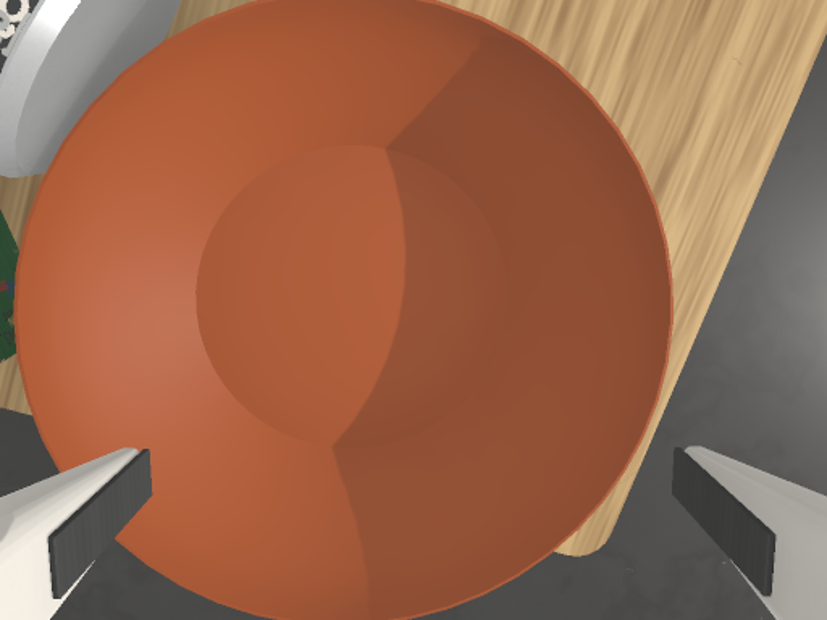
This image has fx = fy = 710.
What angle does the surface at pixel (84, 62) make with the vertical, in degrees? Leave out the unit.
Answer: 0
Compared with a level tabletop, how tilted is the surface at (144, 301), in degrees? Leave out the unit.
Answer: 42
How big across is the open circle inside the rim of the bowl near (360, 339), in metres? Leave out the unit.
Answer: 0.191
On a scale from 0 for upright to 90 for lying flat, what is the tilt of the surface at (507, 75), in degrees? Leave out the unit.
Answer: 33
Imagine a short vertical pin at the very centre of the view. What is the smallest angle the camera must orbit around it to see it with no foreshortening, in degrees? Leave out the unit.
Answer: 75
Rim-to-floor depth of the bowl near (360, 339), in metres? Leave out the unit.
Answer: 0.048
